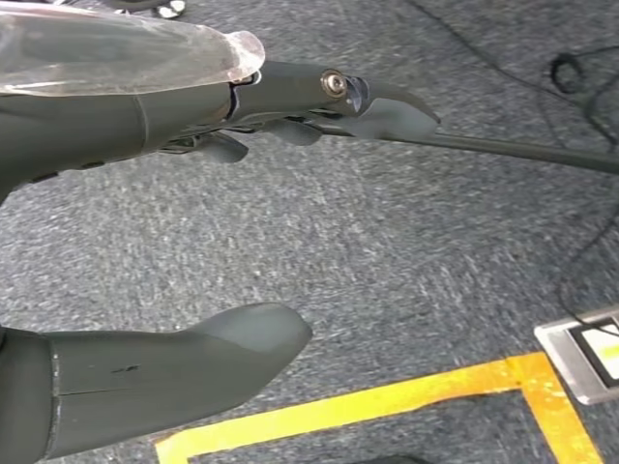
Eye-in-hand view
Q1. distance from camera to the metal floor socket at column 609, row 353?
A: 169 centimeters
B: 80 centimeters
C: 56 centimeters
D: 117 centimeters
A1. C: 56 centimeters

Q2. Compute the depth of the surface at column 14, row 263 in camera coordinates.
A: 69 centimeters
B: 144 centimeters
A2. A: 69 centimeters

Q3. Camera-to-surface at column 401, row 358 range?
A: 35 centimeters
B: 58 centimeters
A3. B: 58 centimeters

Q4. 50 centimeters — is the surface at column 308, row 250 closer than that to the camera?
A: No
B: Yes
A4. A: No

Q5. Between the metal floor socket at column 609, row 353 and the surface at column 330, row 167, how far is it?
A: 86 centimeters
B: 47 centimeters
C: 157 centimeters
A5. B: 47 centimeters

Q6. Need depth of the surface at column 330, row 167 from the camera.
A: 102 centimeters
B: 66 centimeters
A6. B: 66 centimeters

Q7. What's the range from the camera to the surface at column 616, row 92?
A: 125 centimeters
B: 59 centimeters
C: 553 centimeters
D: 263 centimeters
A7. B: 59 centimeters

